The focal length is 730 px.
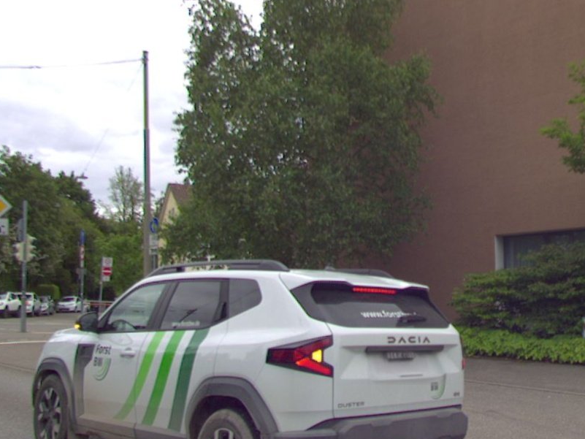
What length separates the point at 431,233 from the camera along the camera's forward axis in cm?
1969

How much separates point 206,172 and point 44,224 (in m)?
45.0

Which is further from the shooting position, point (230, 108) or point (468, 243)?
point (468, 243)

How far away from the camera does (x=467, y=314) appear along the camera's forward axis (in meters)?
4.07

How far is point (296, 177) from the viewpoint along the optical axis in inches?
627

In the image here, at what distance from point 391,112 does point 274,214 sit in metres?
3.61

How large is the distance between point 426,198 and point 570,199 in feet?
11.3

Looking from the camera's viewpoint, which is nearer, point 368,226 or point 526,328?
point 526,328

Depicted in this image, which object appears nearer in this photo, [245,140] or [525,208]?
[525,208]

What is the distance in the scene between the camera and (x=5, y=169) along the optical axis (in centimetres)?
5655

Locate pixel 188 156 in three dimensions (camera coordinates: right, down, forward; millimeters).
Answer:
(-2431, -1450, 18224)

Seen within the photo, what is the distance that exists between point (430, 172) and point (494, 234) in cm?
282

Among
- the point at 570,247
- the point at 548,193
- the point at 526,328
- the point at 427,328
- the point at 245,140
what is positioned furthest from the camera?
the point at 245,140

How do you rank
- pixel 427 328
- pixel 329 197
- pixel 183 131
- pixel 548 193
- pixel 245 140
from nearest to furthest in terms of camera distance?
pixel 427 328
pixel 329 197
pixel 548 193
pixel 183 131
pixel 245 140

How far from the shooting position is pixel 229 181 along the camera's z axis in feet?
53.6

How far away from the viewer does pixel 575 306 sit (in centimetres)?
1355

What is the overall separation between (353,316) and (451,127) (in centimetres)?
1630

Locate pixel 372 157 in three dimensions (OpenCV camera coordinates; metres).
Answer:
(2.18, -1.60, 19.41)

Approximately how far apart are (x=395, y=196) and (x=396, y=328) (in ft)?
44.8

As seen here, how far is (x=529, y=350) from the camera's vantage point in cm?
434

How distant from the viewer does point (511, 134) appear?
17888 millimetres

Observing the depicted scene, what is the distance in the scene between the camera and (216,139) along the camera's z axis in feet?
54.7

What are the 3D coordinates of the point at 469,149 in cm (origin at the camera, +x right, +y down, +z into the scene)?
(469, -181, 1892)
